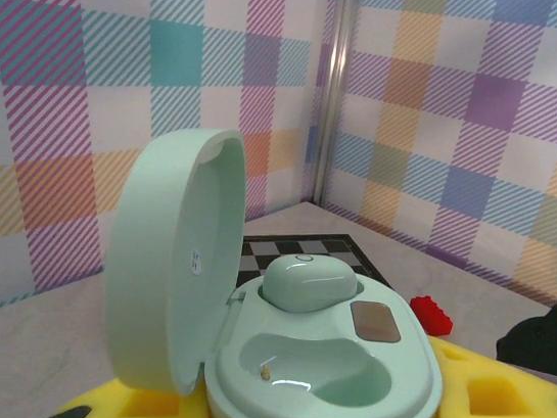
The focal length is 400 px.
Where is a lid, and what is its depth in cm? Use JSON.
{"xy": [173, 256], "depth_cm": 5.1}
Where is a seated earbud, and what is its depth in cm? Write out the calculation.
Position in the image: (302, 283)
Edges: (263, 283), (357, 283)
Size in pixels = 357 − 263 = 94 px
Physical size ≈ 2.0 cm
Depth = focal length × physical size / size in pixels = 400 × 2.0 / 94 = 8.5 cm
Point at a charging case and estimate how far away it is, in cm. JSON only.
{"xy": [340, 378], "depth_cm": 6.6}
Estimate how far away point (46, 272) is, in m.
0.53
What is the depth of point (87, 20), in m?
0.47
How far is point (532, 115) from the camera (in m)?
0.69
